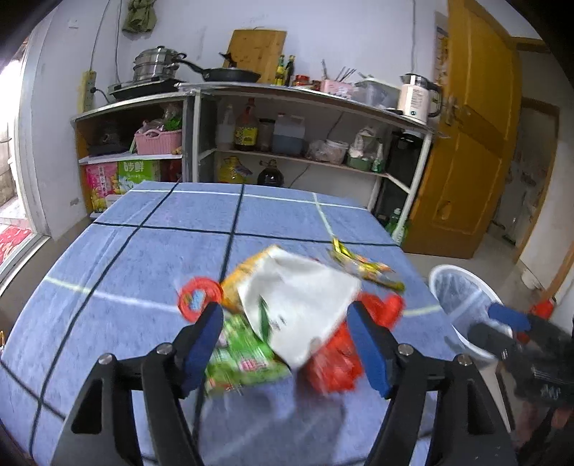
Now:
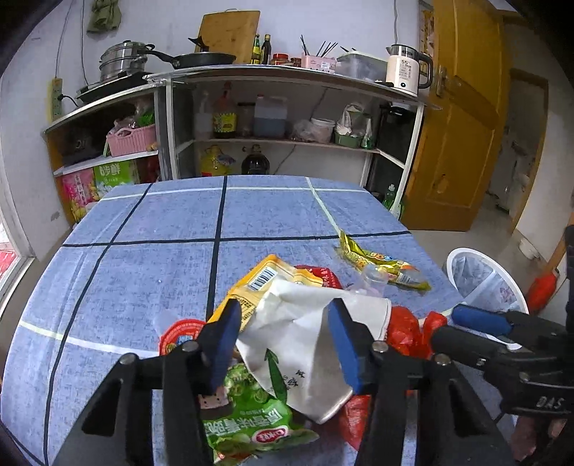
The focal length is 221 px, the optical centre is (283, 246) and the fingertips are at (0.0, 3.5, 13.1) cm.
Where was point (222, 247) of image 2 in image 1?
[236, 239]
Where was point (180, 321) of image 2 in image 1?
[199, 279]
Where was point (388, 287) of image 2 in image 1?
[369, 285]
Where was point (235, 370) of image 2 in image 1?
[235, 318]
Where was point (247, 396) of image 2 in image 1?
[241, 339]
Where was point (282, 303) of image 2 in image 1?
[276, 265]
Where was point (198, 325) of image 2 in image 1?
[212, 284]
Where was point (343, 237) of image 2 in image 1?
[335, 241]
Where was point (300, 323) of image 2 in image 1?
[287, 282]
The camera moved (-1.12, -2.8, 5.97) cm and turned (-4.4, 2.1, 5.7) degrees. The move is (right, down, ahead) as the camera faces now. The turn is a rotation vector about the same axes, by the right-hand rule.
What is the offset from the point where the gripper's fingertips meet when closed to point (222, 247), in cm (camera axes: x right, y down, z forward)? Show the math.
Match in image 1: (236, 239)
Lens distortion: small
Without the rotation = (236, 239) rotated by (4.4, -2.1, -5.7) degrees = (226, 227)
Disparity in y = 227 - 247 = -20 px
Pixels from centre = 227 - 246 = -19 px
Depth = (focal length * move down - pixels from centre * move ahead) / disparity = (221 * (-2.8) - (-19) * 5.97) / (-20) = (-618.8 - (-113.43)) / (-20) = -505.37 / (-20) = 25.3 cm
Right of the camera = (x - centre x) * depth / focal length = (222 - 283) * 25.3 / 221 = -7.0 cm
Down from the camera = (y - centre y) * depth / focal length = (247 - 246) * 25.3 / 221 = 0.1 cm
Offset = (right, down, depth) - fingertips = (-7.0, 0.1, 25.3) - (0.0, 3.5, 13.1) = (-7.0, -3.4, 12.2) cm
Between the fingers? no
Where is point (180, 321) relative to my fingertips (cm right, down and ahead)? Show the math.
Match in image 1: (199, 279)
Lens distortion: too large to triangulate
Estimated depth ≈ 13.1 cm
Right of the camera ≈ -6.9 cm
Down from the camera ≈ 5.1 cm
Offset = (right, down, depth) - fingertips = (-6.9, 5.1, 13.1) - (0.0, 3.5, 13.1) = (-6.9, 1.6, 0.0) cm
Between the fingers? no
